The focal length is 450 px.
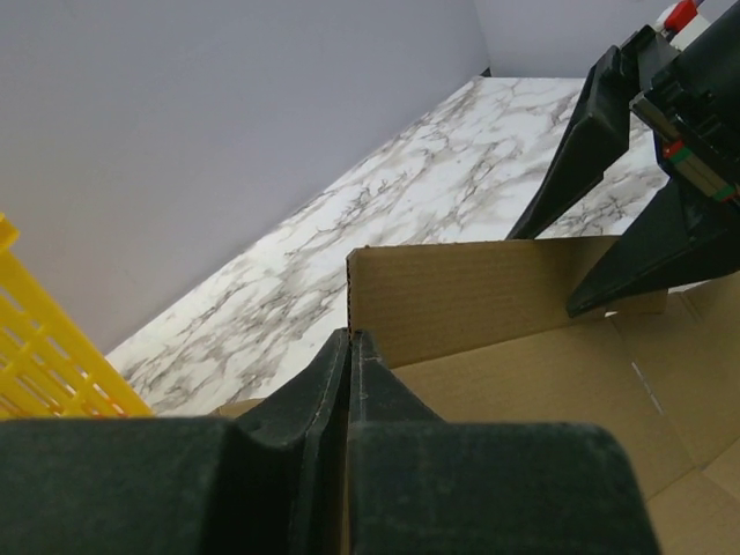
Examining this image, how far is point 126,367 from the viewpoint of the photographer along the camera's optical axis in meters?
0.54

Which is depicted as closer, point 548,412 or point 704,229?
point 704,229

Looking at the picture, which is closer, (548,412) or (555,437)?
(555,437)

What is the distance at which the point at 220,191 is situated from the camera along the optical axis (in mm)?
598

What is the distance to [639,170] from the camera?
0.44m

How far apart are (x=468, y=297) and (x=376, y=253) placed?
0.175 feet

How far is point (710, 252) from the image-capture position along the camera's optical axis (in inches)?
7.29

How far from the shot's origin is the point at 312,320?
46.7cm

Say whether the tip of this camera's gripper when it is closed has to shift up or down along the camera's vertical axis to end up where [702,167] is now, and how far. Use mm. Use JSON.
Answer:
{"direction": "up", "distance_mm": 63}

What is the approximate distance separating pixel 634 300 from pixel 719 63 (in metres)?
0.13

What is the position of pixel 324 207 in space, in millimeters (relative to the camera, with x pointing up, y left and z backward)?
(106, 68, -637)

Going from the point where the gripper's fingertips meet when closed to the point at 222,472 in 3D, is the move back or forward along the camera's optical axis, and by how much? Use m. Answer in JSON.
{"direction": "back", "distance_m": 0.115}

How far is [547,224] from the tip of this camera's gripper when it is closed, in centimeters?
11.7

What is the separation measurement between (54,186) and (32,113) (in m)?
0.07

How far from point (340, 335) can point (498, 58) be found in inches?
30.98

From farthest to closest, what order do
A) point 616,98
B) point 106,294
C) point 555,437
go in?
point 106,294, point 616,98, point 555,437

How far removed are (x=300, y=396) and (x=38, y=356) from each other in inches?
11.83

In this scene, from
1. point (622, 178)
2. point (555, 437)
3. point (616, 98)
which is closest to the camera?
point (555, 437)

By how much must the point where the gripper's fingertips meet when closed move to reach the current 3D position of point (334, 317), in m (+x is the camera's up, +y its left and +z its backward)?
(-0.016, 0.032, -0.308)

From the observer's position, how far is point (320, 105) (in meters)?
0.64

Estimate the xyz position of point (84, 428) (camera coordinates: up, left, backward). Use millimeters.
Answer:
(-11, 22, -34)

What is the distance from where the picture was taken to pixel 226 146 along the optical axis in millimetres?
582

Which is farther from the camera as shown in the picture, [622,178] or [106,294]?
[106,294]

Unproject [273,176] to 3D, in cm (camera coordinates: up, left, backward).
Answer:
(14.9, 14.0, -63.3)

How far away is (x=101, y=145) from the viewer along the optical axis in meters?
0.50

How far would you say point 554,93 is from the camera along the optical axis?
0.63m

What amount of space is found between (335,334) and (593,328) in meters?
0.17
